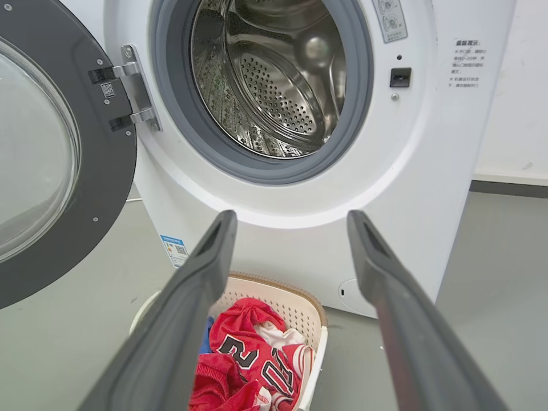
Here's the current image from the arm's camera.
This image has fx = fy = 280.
Q: What's the distance from my viewpoint to the steel drum near (272, 74)? Use mm. Roughly is fine.
A: Somewhere near 761 mm.
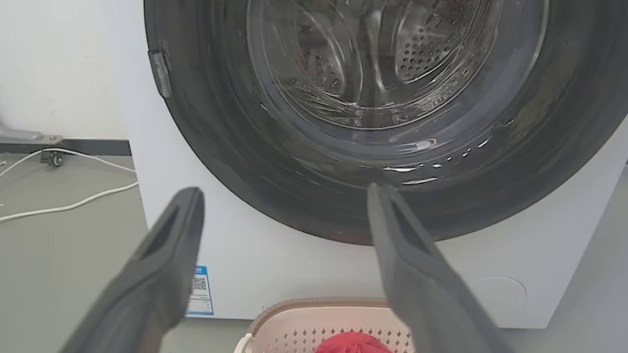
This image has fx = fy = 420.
Q: What's the distance from my viewpoint to the basket near (291, 316)? Use mm. Roughly is fine.
A: Somewhere near 550 mm.
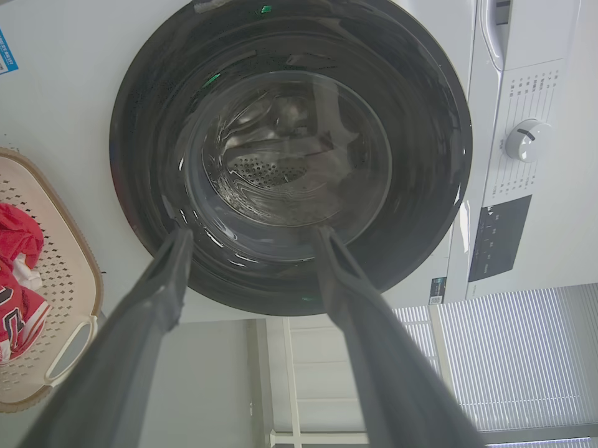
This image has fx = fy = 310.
Q: What's the distance from my viewpoint to the door near (428, 156)? Use mm. Roughly is fine.
A: Somewhere near 418 mm.
